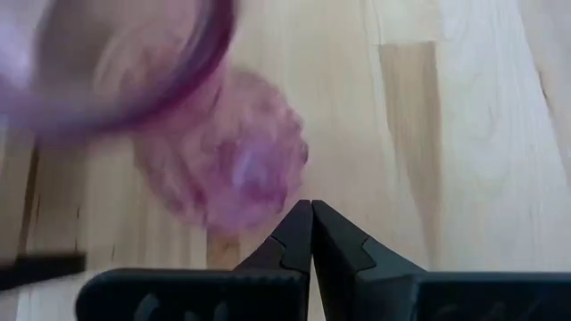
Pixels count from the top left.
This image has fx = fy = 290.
Question: Estimate depth: pixel (18, 230).
[A] 29 centimetres [B] 131 centimetres [C] 62 centimetres [D] 14 centimetres
Answer: [D]

Question: What's the depth of pixel (545, 183) in this frame?
[A] 14 centimetres [B] 7 centimetres
Answer: [A]

Question: How far is pixel (156, 153) from me, looking through this camera?
[A] 15 centimetres [B] 9 centimetres
Answer: [A]

Question: Distance of pixel (136, 166) from the lens?
[A] 25 centimetres [B] 8 centimetres [C] 15 centimetres
Answer: [C]

Question: Say the depth of pixel (473, 262).
[A] 13 centimetres [B] 4 centimetres [C] 25 centimetres [D] 7 centimetres
Answer: [A]

